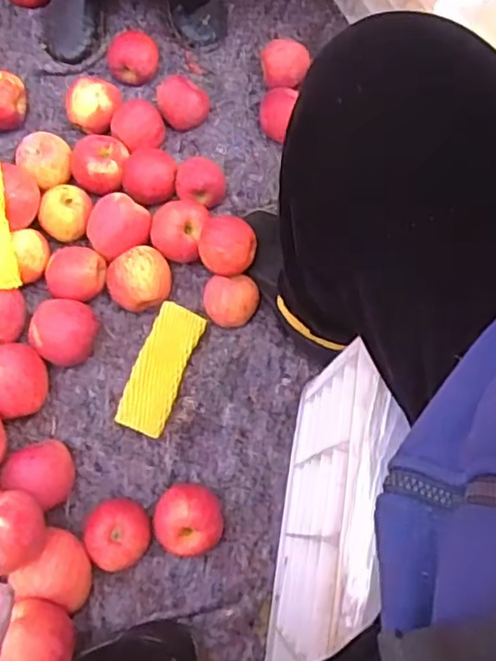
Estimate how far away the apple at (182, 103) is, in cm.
86.8
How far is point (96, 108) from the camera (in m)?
0.841
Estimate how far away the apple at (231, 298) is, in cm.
77.5
